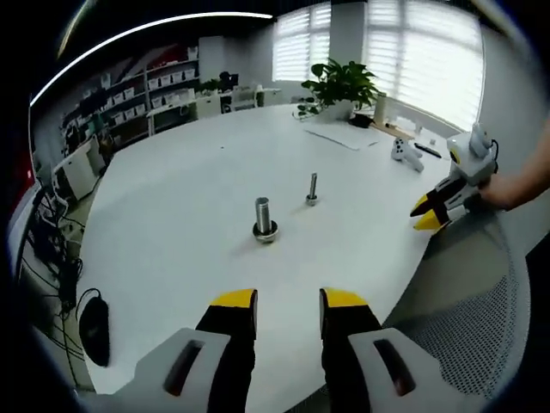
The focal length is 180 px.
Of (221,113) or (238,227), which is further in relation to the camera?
(221,113)

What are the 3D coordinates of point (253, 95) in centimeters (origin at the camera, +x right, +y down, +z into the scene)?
(-54.6, -200.3, 274.2)

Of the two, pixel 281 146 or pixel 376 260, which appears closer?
pixel 376 260

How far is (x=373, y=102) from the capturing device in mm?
925

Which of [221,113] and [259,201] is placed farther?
[221,113]

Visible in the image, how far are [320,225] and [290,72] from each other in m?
3.932

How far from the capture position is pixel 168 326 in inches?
6.11

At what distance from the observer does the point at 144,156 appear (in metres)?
0.560

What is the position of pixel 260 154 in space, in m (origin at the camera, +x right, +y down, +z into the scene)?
(-0.069, -0.158, 0.506)

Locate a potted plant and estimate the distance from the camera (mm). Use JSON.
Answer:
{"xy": [345, 84], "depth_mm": 746}

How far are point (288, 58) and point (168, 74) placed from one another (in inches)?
126.70

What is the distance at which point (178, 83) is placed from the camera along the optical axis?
11.158 ft

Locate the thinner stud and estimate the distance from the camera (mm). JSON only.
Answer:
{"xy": [312, 188], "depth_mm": 320}

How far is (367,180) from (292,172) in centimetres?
18.7

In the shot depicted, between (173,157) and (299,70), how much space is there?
349.3cm

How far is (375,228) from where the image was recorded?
29.2cm

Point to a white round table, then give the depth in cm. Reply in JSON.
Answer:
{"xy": [172, 198], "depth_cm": 34.7}

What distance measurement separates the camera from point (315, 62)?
8.018 feet

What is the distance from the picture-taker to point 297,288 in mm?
213

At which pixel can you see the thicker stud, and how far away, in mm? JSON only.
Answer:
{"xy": [264, 218], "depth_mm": 243}

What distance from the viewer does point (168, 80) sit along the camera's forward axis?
315.8 cm
